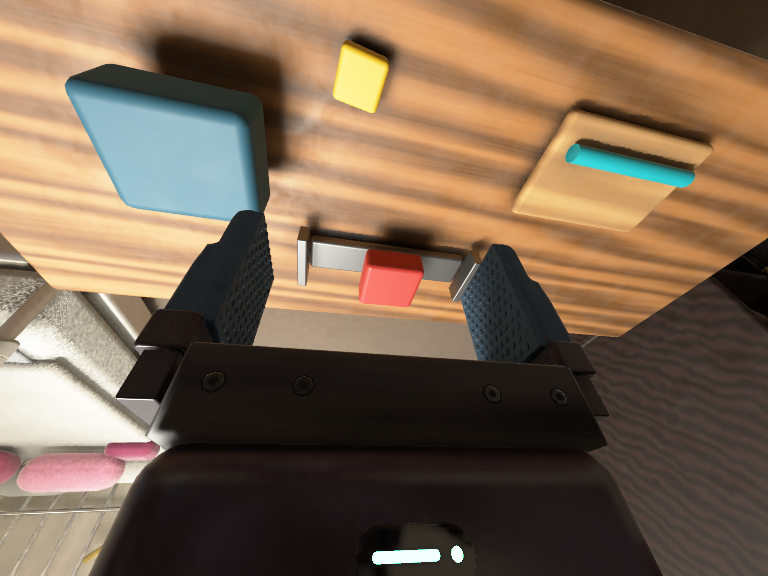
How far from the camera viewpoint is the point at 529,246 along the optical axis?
1.673ft

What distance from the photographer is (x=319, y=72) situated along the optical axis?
30.7 centimetres

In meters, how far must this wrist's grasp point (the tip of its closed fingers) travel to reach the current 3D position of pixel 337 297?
0.466

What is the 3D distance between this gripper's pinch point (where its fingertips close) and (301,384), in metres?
0.079

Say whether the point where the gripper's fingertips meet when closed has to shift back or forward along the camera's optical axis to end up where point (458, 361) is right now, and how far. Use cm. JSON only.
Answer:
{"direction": "back", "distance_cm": 5.9}

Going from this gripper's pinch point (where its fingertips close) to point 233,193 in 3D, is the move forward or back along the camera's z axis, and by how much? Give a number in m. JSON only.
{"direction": "forward", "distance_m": 0.163}

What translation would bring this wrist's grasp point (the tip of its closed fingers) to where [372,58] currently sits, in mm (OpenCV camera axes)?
(-9, -214, 148)

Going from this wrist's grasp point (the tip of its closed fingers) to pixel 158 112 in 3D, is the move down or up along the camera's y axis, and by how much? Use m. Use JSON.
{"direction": "up", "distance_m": 0.134}

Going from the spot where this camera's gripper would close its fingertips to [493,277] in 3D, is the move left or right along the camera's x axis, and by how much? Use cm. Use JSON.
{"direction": "right", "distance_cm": 4.9}

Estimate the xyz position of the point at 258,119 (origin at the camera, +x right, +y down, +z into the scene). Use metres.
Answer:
(-0.123, -0.165, 0.277)

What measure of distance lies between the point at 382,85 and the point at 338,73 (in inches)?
1.80

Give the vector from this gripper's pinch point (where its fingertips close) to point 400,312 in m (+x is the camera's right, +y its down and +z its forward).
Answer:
(0.040, 0.067, 0.506)

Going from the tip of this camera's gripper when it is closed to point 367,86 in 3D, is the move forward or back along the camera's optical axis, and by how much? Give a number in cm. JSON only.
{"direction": "forward", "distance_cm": 16.4}

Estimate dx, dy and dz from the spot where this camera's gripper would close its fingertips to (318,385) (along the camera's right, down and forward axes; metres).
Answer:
(-0.011, 0.033, -0.070)

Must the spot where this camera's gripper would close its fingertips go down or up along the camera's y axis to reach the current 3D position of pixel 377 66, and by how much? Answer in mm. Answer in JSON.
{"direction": "up", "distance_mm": 209}

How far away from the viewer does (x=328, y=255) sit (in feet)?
1.525

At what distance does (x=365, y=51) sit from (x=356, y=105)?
47 millimetres

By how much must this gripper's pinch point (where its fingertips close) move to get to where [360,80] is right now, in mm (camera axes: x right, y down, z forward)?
(-21, -201, 160)

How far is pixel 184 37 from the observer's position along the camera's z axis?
11.04 inches

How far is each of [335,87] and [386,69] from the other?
0.181 ft
